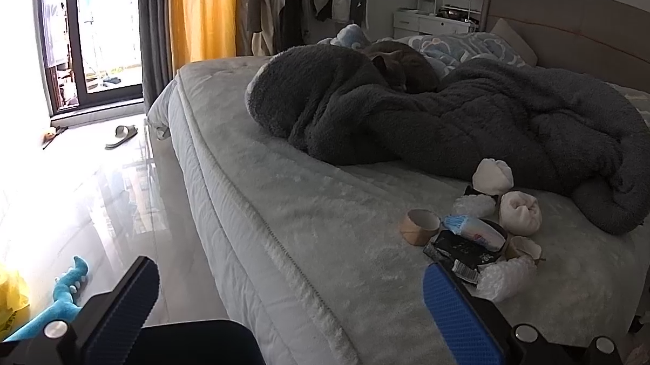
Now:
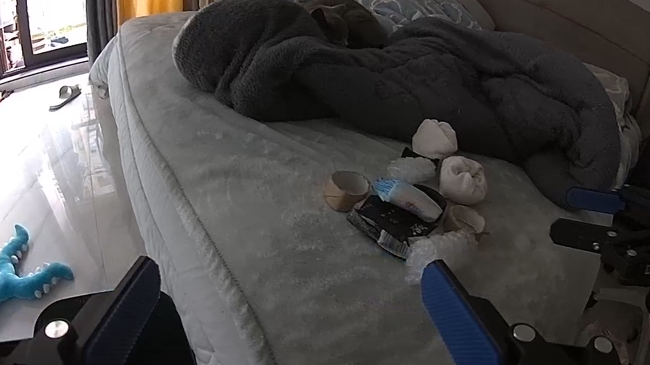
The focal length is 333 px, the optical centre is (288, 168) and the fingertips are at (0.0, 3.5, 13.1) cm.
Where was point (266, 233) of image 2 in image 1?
[352, 266]
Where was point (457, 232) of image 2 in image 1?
[519, 258]
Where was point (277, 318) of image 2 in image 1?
[367, 340]
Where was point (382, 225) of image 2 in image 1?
[455, 256]
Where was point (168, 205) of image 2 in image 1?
[253, 243]
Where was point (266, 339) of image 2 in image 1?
[359, 358]
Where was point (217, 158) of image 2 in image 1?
[299, 200]
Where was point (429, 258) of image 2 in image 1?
[497, 281]
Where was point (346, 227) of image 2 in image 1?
[422, 259]
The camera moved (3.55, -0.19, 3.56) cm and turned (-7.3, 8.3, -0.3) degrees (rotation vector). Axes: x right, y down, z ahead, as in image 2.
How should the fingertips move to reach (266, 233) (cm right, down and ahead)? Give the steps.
In image 1: (352, 266)
Lens distortion: too large to triangulate
Estimated depth ≈ 28.9 cm
Right of the camera = (x - centre x) · depth / focal length = (266 - 288) · 28.9 / 333 = -1.9 cm
Down from the camera = (y - centre y) · depth / focal length = (233 - 168) · 28.9 / 333 = 5.6 cm
From the fingertips = (right, down, depth) - fingertips = (-1.9, 5.6, 28.9) - (0.0, 3.5, 13.1) = (-1.9, 2.1, 15.8) cm
Between the fingers? no
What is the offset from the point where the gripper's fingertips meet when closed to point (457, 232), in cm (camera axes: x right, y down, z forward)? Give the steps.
In image 1: (519, 258)
Lens distortion: too large to triangulate
Estimated depth ≈ 25.4 cm
Right of the camera ≈ 14.4 cm
Down from the camera ≈ 5.5 cm
From the fingertips = (right, down, depth) - fingertips = (14.4, 5.5, 25.4) - (0.0, 3.5, 13.1) = (14.4, 2.0, 12.3) cm
Between the fingers? no
